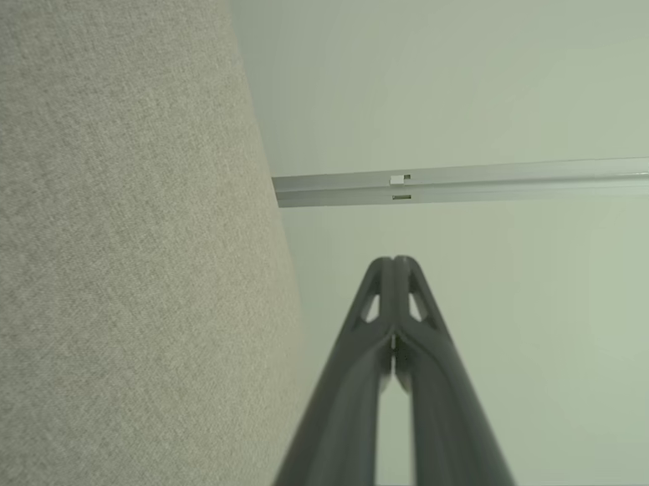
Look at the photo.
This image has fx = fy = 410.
<question>Who is nearer to the camera, the spot at pixel column 356, row 177 or the spot at pixel column 120, row 14? Answer in a sentence.</question>
<answer>The nearer one is the spot at pixel column 120, row 14.</answer>
<question>Report the point-to-point distance between the spot at pixel column 356, row 177 and the spot at pixel column 168, row 132. Tell me briefly.</question>
<answer>Roughly 50.4 centimetres.</answer>
<question>Now find how far the spot at pixel column 603, row 124 is from the spot at pixel column 556, row 325. Tell me briefly.</question>
<answer>Around 42.0 centimetres.</answer>
<question>Looking at this photo, what's the depth of the spot at pixel column 523, row 322? Tell me briefly.</question>
<answer>80.3 centimetres, roughly.</answer>
